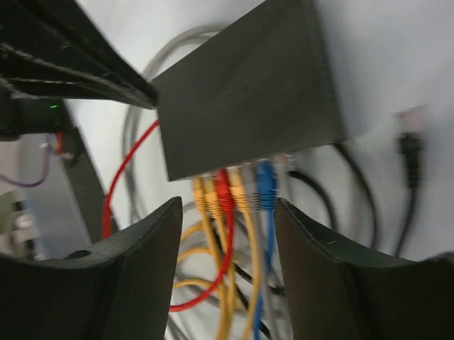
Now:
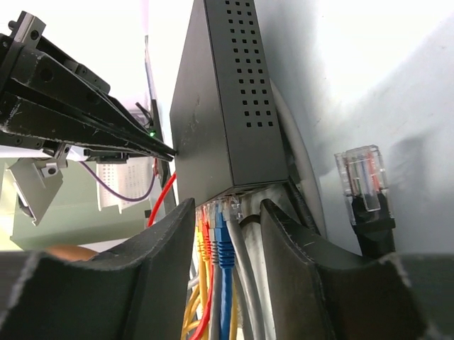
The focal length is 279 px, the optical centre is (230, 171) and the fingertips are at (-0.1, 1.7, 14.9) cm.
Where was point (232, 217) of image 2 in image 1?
[285, 168]
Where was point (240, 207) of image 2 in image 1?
[296, 160]
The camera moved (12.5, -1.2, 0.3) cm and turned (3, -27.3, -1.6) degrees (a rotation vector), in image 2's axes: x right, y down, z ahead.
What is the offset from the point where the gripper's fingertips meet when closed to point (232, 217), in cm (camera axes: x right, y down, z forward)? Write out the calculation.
In image 1: (285, 168)
Lens distortion: small
Corrected for the turn = (285, 168) rotated by (-3, 27.3, 1.6) degrees = (452, 188)
Parallax in x = 452 - 232 = 220 px
Pixels from centre = 452 - 230 = 222 px
Depth = (focal length · move right - pixels from centre · move ahead) / parallax = (279 · 12.5 - 222 · 0.3) / 220 = (3487.5 - 66.6) / 220 = 3420.9 / 220 = 15.5 cm
Right of the camera = (x - centre x) · depth / focal length = (232 - 230) · 15.5 / 279 = 0.1 cm
Down from the camera = (y - centre y) · depth / focal length = (217 - 171) · 15.5 / 279 = 2.6 cm
Offset = (right, down, depth) - fingertips = (0.1, 2.6, 15.5) - (-0.1, 1.7, 14.9) = (0.2, 0.9, 0.6) cm
Is that point where the fingertips would close? yes
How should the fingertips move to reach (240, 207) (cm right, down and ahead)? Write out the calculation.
In image 1: (296, 160)
Lens distortion: small
Corrected for the turn = (296, 160) rotated by (-3, 27.3, 1.6) degrees = (469, 179)
Parallax in x = 469 - 240 = 229 px
Pixels from centre = 469 - 230 = 239 px
Depth = (focal length · move right - pixels from centre · move ahead) / parallax = (279 · 12.5 - 239 · 0.3) / 229 = (3487.5 - 71.7) / 229 = 3415.8 / 229 = 14.9 cm
Right of the camera = (x - centre x) · depth / focal length = (240 - 230) · 14.9 / 279 = 0.5 cm
Down from the camera = (y - centre y) · depth / focal length = (207 - 171) · 14.9 / 279 = 1.9 cm
Offset = (right, down, depth) - fingertips = (0.5, 1.9, 14.9) - (-0.1, 1.7, 14.9) = (0.6, 0.2, 0.0) cm
Is that point where the fingertips would close? yes
